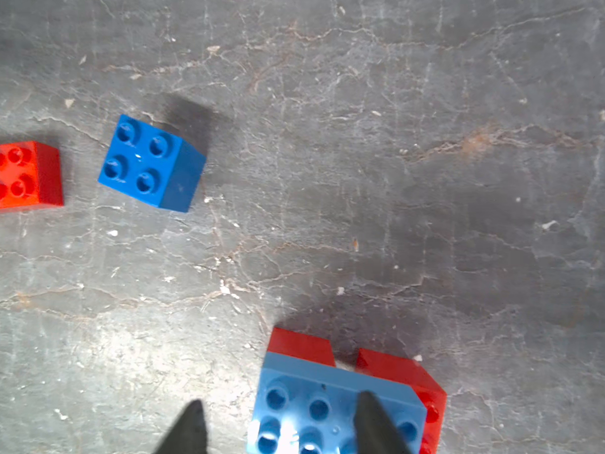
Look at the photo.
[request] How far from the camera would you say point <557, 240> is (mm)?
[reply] ~190 millimeters.
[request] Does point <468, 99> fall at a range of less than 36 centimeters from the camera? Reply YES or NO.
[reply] YES.
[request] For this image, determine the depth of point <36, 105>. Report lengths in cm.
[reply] ~18.9 centimeters.
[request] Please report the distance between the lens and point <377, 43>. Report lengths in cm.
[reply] ~19.2 centimeters.
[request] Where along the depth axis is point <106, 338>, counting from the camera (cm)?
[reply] ~18.4 centimeters.
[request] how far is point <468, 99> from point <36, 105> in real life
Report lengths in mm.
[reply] ~248 millimeters.
